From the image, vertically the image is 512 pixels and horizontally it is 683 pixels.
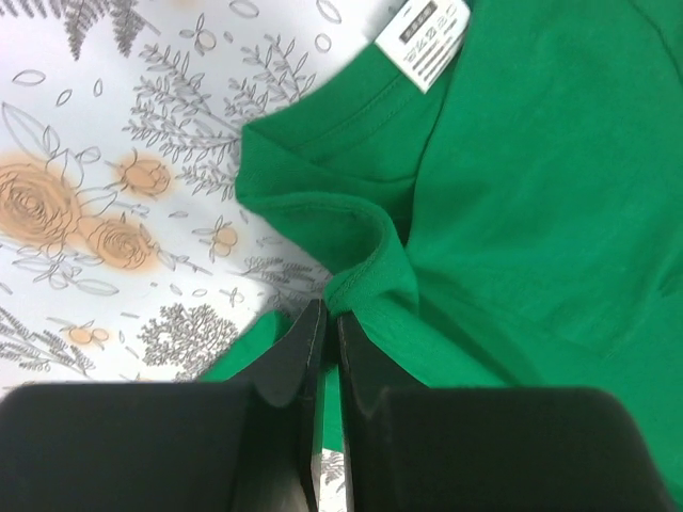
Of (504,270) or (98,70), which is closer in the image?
(98,70)

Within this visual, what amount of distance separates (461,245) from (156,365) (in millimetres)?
184

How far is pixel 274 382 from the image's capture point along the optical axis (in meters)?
0.077

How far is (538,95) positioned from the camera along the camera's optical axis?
177mm

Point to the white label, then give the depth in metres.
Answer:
(425, 41), 0.161 metres

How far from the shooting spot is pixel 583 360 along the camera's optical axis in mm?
246

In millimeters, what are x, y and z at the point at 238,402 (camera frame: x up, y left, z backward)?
(-11, 7, -32)

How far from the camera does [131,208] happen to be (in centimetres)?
19.4

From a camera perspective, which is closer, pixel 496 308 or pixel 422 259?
pixel 422 259

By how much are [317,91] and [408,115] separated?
0.040 m

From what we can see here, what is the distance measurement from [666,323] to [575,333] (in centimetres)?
5.0

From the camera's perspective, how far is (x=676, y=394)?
0.860ft

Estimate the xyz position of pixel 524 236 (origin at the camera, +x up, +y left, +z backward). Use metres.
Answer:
(0.011, -0.092, -0.199)

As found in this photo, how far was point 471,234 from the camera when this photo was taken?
0.641ft

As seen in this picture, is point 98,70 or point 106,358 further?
point 106,358

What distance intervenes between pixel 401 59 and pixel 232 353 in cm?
17.4

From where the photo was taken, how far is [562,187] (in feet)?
0.637

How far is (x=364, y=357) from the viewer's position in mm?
91
